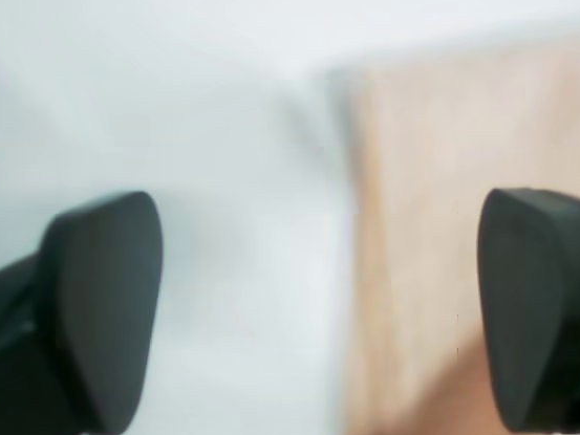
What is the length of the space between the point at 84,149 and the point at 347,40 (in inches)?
3.39

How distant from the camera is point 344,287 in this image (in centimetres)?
16.9

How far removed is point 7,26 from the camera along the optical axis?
0.612ft

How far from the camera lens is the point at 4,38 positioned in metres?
0.187

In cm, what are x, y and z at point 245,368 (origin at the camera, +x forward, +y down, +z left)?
(17.2, 4.6, 1.3)

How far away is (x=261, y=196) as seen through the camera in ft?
0.570

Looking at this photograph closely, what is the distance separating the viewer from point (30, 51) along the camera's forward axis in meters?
0.185

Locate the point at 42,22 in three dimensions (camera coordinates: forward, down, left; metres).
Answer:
(0.185, -0.059, 0.075)

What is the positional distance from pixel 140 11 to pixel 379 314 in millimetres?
116

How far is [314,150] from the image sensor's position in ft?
0.563

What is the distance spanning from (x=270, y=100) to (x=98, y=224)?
0.092 meters

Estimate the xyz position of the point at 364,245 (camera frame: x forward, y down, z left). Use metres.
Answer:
(0.169, 0.009, -0.023)

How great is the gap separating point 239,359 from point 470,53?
11.3 cm

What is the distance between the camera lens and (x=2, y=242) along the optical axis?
18.4cm

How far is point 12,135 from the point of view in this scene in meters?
0.185

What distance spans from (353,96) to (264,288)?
0.063m

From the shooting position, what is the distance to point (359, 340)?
0.553 ft

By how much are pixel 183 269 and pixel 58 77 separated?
0.070m
